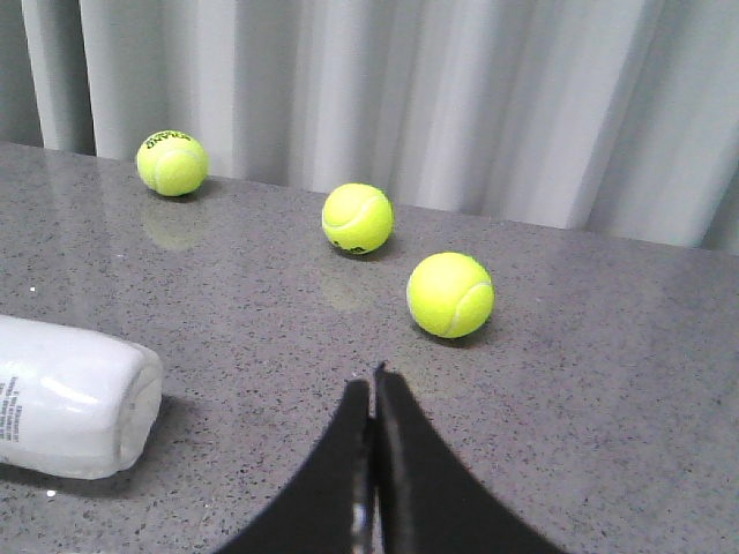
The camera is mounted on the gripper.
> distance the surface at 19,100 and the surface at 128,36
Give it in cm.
Around 17.1 cm.
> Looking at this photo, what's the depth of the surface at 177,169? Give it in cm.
56.8 cm, roughly.
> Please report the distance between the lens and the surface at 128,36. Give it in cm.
61.2 cm, roughly.
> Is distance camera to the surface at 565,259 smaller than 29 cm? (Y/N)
N
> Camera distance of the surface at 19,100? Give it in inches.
Estimated at 26.4 in.
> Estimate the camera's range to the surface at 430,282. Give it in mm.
Its depth is about 427 mm.
